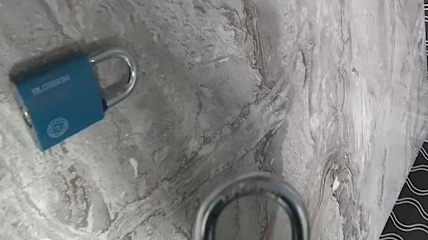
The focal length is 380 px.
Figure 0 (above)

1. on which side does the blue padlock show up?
left
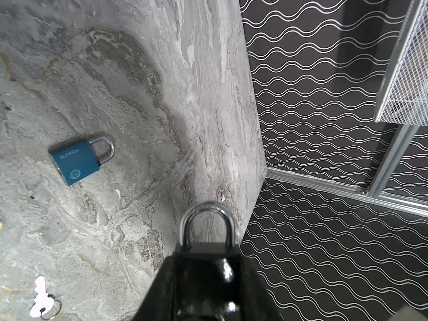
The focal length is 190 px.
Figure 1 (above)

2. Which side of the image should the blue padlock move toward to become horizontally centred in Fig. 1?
right
